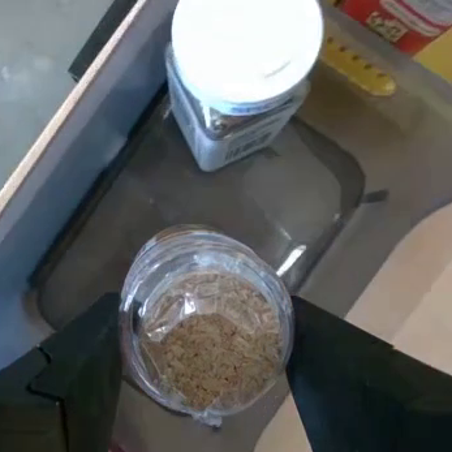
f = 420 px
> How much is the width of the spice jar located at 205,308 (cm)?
My estimate is 3.8cm.
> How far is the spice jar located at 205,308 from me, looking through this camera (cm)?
About 8.5cm.
